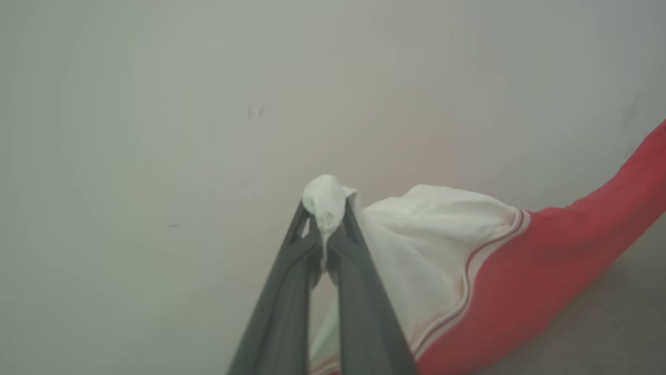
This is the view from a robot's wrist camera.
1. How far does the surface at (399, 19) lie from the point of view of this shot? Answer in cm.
31.8 centimeters
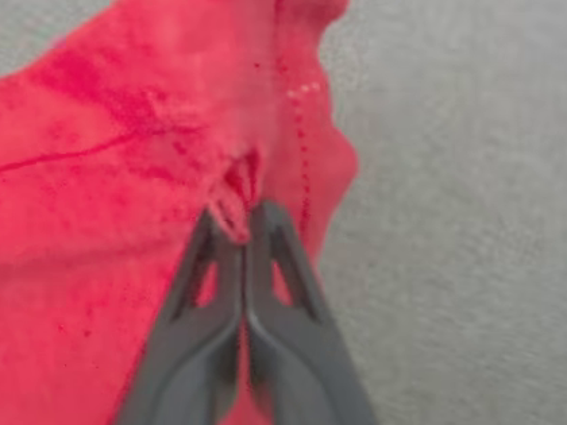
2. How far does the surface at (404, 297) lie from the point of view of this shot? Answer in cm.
24.8 centimeters
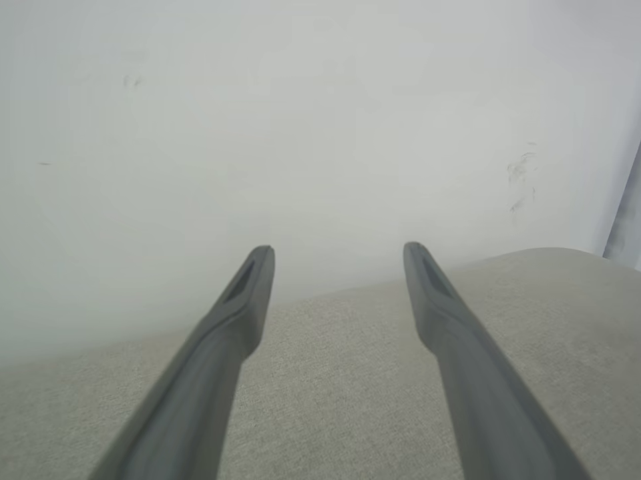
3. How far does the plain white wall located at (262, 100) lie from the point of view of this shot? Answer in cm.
46.9 centimeters
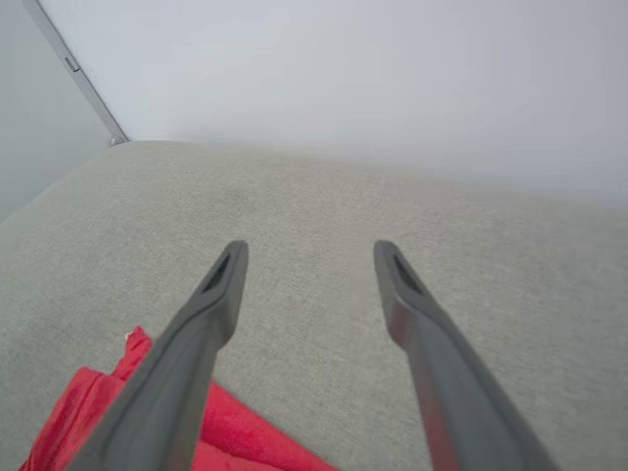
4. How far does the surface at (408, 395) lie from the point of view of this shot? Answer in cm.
22.4 centimeters
